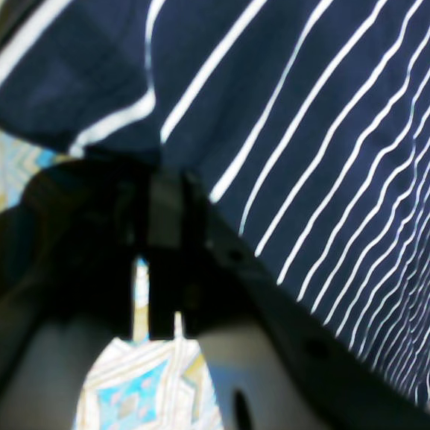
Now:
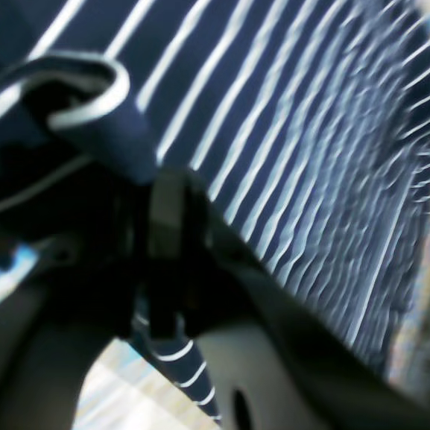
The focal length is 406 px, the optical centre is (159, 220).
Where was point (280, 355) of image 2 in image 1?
on the gripper
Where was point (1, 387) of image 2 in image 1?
on the gripper
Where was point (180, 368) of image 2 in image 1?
hidden
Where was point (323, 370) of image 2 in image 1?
on the gripper
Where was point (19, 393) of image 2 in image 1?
on the gripper
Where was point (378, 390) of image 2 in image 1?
on the gripper
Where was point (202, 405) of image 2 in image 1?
out of view
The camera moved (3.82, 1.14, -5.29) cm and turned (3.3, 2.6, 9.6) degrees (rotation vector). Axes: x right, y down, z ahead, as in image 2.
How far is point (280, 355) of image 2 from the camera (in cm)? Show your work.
In image 1: it moves with the camera, so can't triangulate
Depth ≈ 6.3 cm
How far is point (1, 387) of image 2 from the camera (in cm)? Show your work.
In image 1: it moves with the camera, so can't triangulate
Depth ≈ 5.8 cm
